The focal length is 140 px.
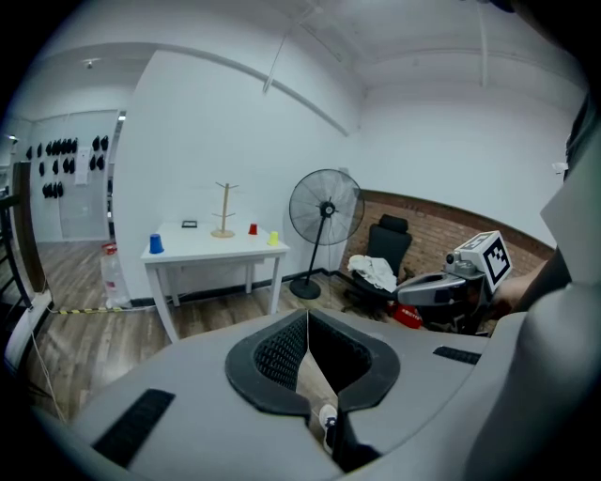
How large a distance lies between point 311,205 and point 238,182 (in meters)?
0.738

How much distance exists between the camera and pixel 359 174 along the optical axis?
185.8cm

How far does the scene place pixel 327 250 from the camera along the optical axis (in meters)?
2.240

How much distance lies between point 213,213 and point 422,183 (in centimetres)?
216.5

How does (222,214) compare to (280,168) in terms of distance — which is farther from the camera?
(280,168)

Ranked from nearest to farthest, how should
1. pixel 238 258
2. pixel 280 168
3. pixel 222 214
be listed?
pixel 238 258 < pixel 222 214 < pixel 280 168

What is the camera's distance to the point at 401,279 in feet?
5.132

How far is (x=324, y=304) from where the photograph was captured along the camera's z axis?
1598 mm

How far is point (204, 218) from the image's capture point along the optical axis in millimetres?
1027

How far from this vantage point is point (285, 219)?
1563 millimetres

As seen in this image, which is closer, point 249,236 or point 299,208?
point 249,236

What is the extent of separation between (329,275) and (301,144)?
192.9cm

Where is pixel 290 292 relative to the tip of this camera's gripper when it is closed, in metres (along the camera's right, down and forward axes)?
(-0.182, 0.588, 1.570)

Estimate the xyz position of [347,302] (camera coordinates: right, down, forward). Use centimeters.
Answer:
(55.9, 80.1, 172.0)

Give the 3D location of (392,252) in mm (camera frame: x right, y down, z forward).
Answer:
(1019, 138, 1510)

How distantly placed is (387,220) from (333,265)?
1108 mm

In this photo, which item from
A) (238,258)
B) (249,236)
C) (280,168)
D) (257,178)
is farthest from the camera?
(280,168)

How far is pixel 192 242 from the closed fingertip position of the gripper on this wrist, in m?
0.839

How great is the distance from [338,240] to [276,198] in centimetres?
81.4

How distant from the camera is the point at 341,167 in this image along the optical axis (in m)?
1.852

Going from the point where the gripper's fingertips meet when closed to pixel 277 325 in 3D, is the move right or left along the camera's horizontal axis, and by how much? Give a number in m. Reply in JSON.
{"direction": "left", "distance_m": 0.026}

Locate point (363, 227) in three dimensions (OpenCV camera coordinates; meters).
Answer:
(0.864, -0.186, 1.989)

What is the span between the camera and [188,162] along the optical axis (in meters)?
0.804

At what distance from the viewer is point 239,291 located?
1445 mm

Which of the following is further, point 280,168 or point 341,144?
point 341,144

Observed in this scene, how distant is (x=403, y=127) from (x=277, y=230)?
6.753ft

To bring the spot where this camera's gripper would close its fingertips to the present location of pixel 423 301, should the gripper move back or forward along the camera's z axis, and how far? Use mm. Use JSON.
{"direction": "forward", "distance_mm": 56}
